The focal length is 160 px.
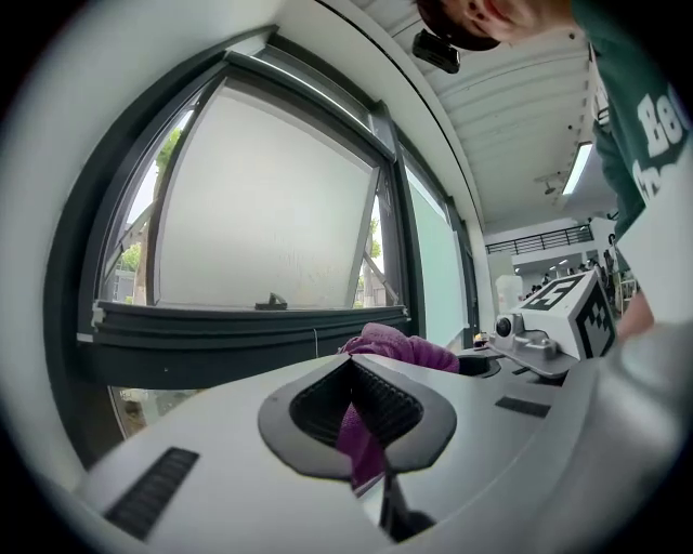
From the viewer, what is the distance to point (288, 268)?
0.562 m

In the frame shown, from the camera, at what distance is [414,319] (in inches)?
23.63

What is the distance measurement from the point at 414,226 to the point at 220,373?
2.552 ft

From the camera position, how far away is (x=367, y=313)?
17.43 inches

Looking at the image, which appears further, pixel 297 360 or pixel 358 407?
pixel 297 360

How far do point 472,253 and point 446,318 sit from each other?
1.947 metres

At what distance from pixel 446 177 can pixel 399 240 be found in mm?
1739

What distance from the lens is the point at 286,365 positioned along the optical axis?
0.286m

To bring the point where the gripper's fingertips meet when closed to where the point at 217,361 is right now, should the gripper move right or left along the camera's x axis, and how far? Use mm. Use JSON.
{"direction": "left", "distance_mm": 220}

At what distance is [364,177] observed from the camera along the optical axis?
2.479 ft

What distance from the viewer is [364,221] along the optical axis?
0.778 metres

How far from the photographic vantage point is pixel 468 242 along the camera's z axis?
8.269ft

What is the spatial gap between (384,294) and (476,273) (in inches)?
104.56

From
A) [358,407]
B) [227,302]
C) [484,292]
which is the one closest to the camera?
[358,407]

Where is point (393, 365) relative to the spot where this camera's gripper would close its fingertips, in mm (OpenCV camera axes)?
(20, 1, -19)

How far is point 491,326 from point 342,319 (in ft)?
9.682

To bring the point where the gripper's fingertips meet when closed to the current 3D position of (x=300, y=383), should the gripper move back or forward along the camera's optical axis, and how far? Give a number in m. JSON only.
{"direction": "back", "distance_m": 0.040}

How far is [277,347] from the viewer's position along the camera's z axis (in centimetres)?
27.8

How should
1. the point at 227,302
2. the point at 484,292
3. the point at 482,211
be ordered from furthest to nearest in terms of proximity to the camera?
the point at 482,211 → the point at 484,292 → the point at 227,302

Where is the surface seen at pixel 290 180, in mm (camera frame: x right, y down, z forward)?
(-206, -347, 521)

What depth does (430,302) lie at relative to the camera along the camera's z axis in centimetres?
103.4

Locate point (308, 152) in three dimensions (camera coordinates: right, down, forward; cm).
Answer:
(-15.7, -49.1, 54.4)

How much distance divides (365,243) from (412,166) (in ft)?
3.525

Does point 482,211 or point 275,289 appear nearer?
point 275,289

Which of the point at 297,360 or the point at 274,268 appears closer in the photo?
the point at 297,360

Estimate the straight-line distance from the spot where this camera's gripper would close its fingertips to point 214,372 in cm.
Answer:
26.3

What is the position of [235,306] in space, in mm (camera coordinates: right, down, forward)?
(-354, 96, 452)
